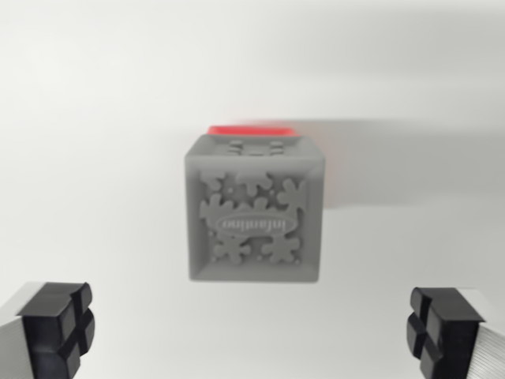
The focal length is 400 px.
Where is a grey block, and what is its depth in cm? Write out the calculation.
Pixel: (255, 185)
Edges: (187, 207), (322, 209)
Span in the image = √((322 − 187)² + (209 − 207)²) = 135 px
Physical span ≈ 5.3 cm
Depth = focal length × physical span ÷ span in the image = 400 × 5.3 ÷ 135 = 15.7 cm
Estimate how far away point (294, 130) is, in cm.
25.2
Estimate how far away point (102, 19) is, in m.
0.23
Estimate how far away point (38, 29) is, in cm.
23.7
